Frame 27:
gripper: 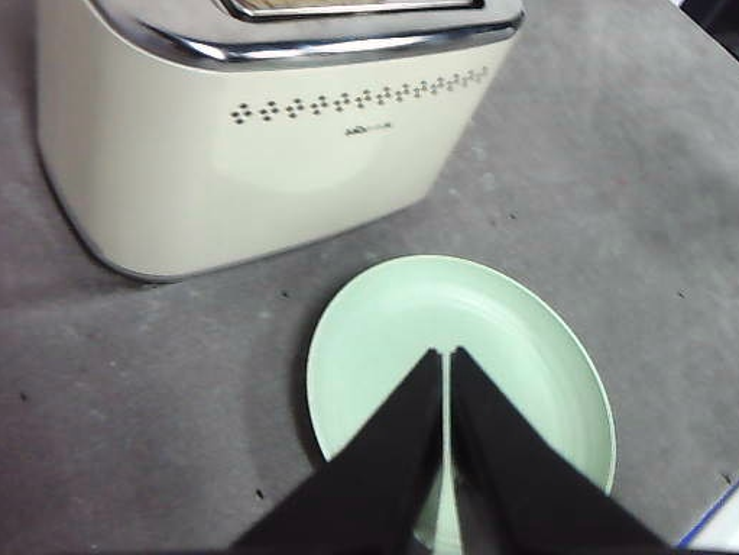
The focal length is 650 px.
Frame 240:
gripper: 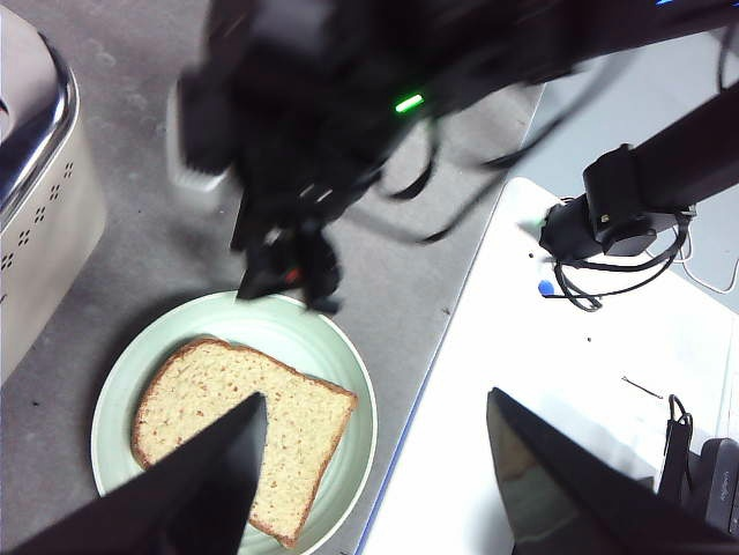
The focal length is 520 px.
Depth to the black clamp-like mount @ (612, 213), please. Around 44.6 cm.
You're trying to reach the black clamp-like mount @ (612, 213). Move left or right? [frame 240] Right.
